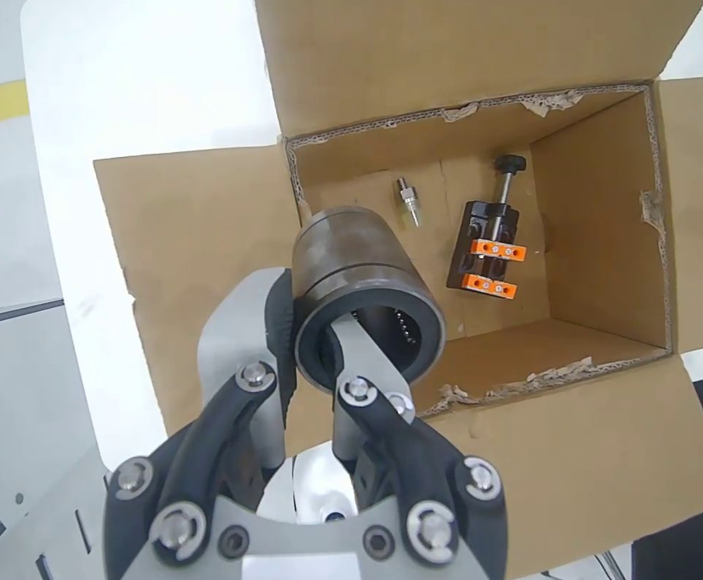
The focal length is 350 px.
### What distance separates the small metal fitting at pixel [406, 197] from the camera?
Estimated at 0.403 m.

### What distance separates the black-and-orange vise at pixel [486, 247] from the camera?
Estimated at 0.395 m.

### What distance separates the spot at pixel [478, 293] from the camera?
Estimated at 0.411 m.

